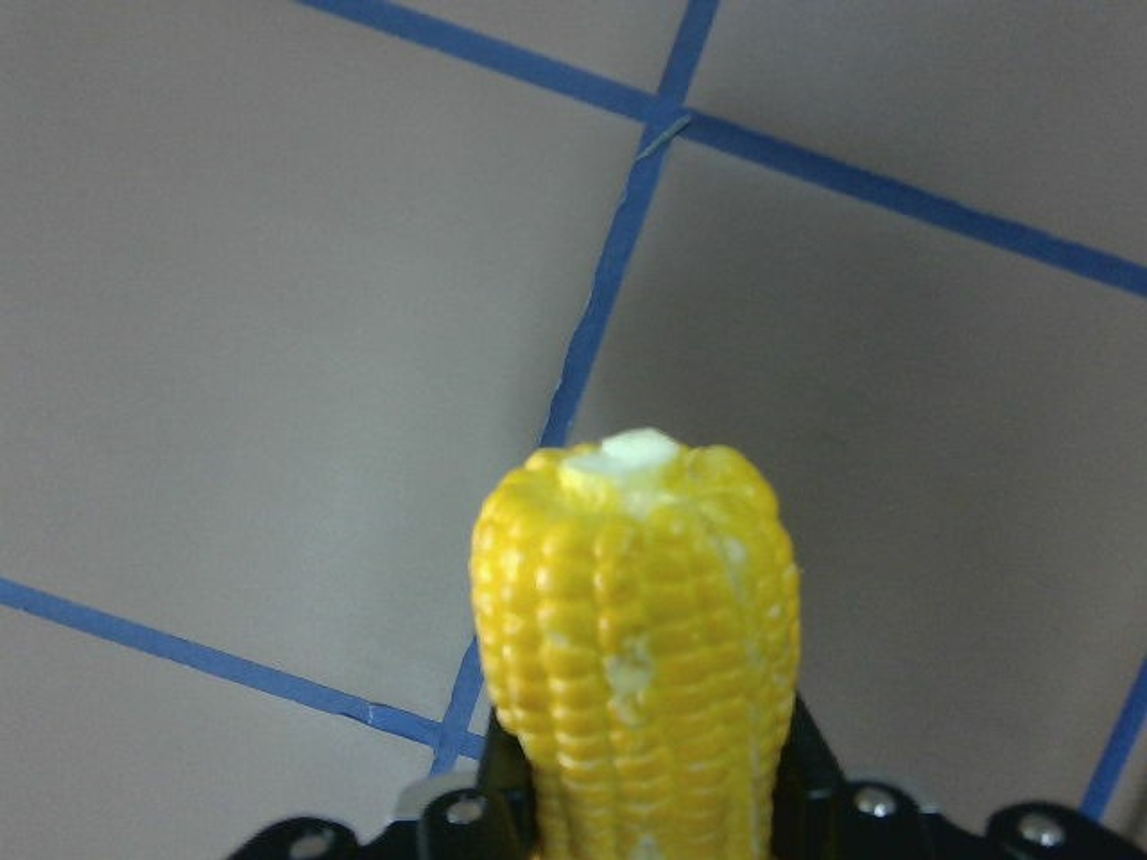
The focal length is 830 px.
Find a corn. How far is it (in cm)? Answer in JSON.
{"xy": [635, 574], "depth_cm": 12.6}
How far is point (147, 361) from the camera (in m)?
0.298
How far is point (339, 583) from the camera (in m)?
0.309
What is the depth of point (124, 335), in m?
0.297
